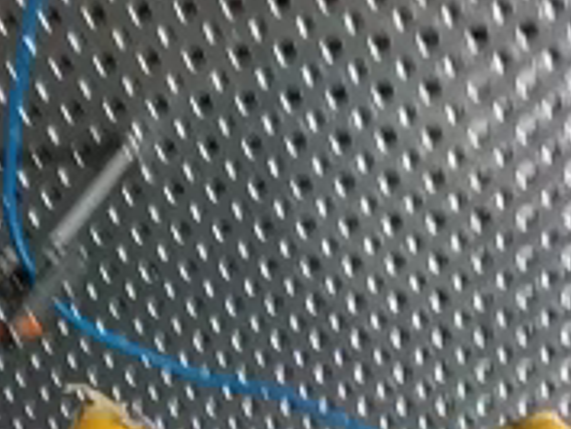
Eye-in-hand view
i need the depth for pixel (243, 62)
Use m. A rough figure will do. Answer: 0.43
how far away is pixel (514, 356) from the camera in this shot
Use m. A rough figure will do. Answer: 0.46
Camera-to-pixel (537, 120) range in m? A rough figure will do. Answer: 0.41
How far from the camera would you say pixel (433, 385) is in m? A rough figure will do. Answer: 0.48
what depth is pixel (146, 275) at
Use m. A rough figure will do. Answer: 0.48
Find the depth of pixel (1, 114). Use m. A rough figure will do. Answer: 0.45
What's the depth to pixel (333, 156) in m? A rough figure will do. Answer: 0.43
